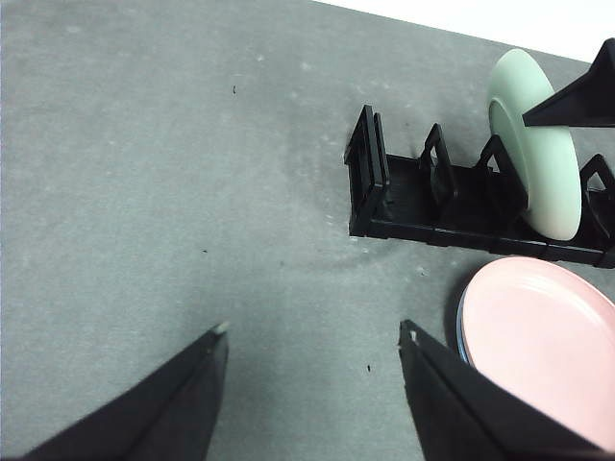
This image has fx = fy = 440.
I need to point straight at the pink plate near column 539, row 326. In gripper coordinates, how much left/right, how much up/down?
0.220 meters to the right, then 0.168 meters down
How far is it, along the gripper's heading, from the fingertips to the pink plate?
approx. 0.267 meters
